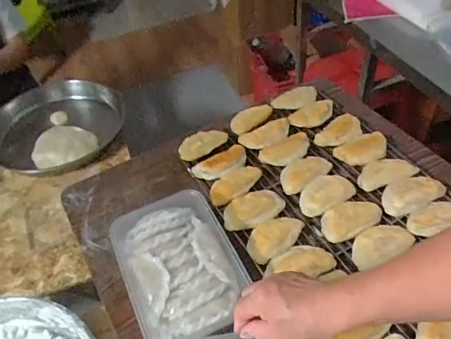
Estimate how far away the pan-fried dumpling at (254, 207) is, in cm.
67.8
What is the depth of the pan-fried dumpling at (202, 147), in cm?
78.5
